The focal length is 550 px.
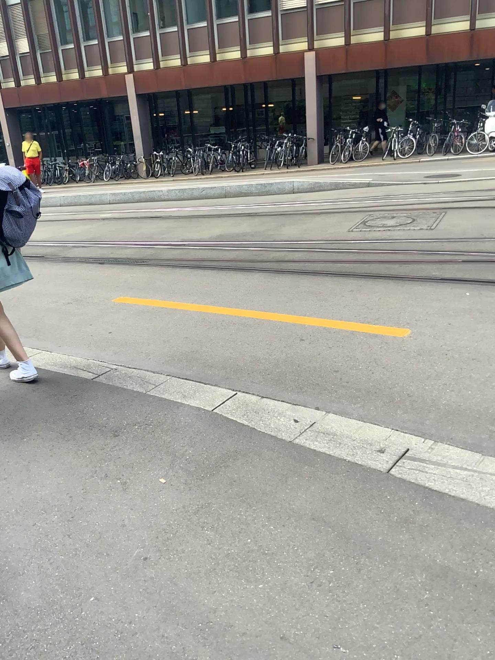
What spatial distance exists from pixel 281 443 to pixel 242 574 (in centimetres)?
86

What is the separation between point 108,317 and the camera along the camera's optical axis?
16.3 feet

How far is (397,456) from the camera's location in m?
2.49

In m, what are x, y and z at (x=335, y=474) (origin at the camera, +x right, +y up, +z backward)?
(0.39, -0.66, -2.38)

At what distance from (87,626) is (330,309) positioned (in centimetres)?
337

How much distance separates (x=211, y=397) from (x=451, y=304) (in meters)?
2.32

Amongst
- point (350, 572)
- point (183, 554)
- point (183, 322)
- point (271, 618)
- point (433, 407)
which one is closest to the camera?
point (271, 618)

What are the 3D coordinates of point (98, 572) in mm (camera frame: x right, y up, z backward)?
(-516, -867, -1904)

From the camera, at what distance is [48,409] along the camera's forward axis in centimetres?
311

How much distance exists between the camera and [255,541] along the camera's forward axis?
2.00 metres

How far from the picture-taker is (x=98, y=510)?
2.21m

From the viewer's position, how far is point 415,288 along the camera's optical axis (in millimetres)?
4969

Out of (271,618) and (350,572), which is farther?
(350,572)

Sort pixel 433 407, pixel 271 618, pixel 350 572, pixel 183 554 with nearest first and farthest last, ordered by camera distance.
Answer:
pixel 271 618
pixel 350 572
pixel 183 554
pixel 433 407

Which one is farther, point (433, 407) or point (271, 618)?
point (433, 407)

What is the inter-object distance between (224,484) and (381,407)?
1071 mm

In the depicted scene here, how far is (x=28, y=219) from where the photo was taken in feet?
10.9

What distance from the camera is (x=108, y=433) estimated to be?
2789 millimetres

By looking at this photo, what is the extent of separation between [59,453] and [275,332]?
6.61 feet

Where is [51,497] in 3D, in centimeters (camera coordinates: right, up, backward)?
(-82, -74, -232)

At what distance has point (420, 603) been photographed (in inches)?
66.9

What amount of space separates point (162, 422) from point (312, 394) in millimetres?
886

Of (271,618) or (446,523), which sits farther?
(446,523)
